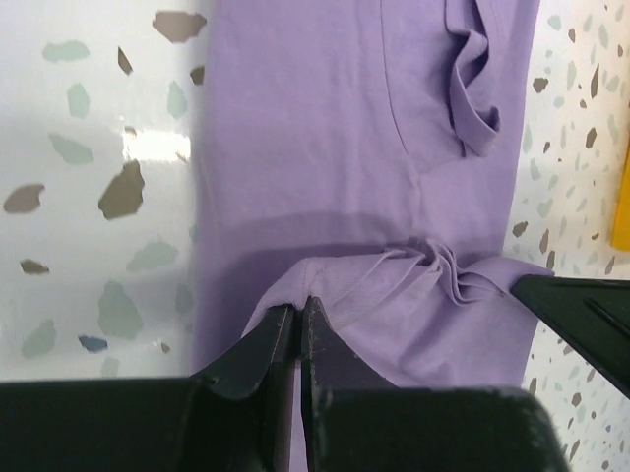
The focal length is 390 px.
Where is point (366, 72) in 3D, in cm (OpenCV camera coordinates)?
(2.3, -8.6, 19.6)

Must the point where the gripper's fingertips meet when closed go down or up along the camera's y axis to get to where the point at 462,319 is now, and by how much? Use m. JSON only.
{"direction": "down", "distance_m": 0.025}

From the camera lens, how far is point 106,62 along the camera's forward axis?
142 millimetres

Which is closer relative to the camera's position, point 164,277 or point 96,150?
point 96,150

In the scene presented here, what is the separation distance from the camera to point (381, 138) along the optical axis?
0.679 feet

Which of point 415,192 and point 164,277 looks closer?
point 164,277

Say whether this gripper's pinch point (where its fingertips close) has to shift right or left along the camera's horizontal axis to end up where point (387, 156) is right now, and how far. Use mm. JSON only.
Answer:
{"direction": "right", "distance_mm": 44}

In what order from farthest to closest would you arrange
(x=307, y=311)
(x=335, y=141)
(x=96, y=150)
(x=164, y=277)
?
(x=335, y=141) > (x=164, y=277) > (x=96, y=150) > (x=307, y=311)

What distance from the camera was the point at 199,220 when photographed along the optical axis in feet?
0.557

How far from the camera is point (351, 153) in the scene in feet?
0.652

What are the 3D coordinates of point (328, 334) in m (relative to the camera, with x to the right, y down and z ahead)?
(0.002, 0.025, 0.101)

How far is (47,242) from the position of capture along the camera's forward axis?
0.142 m

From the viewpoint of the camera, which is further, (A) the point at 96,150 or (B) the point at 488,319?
(B) the point at 488,319

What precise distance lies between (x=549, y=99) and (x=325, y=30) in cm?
20.3

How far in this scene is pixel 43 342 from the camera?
147 millimetres

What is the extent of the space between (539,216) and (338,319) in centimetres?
21.4

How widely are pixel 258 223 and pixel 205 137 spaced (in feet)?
0.148

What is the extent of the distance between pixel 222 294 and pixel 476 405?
0.517 feet

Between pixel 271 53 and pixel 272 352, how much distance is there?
0.446 feet

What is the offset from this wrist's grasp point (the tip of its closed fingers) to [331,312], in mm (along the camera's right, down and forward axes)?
(13, 11, 36)

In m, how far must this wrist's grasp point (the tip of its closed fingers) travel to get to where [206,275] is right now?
0.052

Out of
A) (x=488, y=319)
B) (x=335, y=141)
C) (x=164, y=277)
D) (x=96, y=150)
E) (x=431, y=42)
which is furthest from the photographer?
(x=488, y=319)

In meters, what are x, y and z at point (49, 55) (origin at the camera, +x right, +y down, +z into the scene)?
(-0.096, -0.065, 0.133)

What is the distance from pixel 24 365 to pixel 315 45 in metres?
0.181

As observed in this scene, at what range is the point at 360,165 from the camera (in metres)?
0.202

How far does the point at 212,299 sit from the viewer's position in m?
0.177

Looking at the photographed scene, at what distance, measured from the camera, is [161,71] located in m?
0.152
